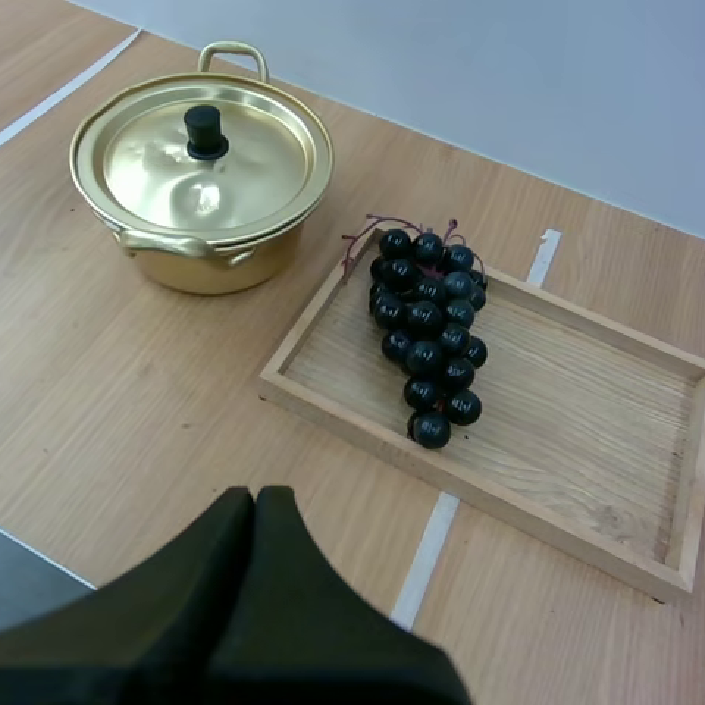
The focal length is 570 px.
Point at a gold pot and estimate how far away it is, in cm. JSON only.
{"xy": [203, 168], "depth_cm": 36.1}
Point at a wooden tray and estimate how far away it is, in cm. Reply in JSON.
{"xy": [588, 448], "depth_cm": 34.9}
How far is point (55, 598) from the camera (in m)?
0.291
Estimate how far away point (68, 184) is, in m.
0.452
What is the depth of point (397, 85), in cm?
49.5
